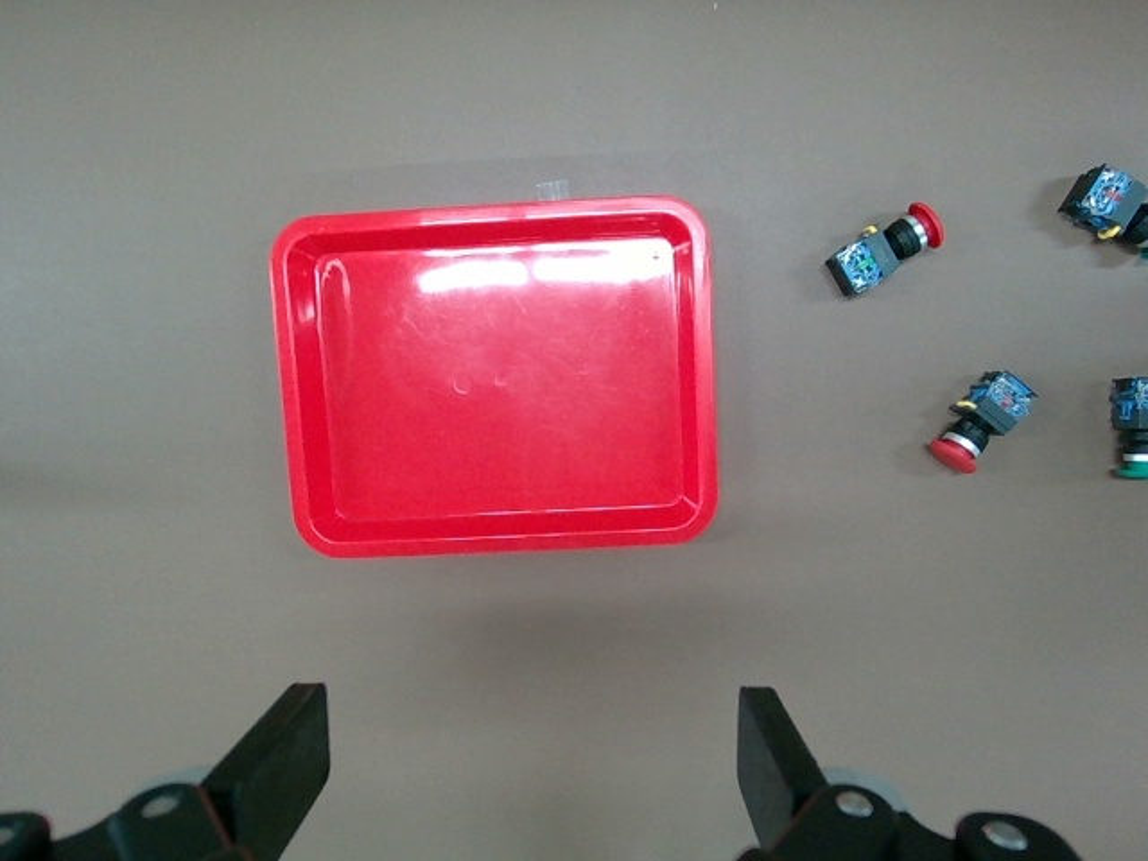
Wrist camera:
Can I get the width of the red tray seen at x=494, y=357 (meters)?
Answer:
0.332 m
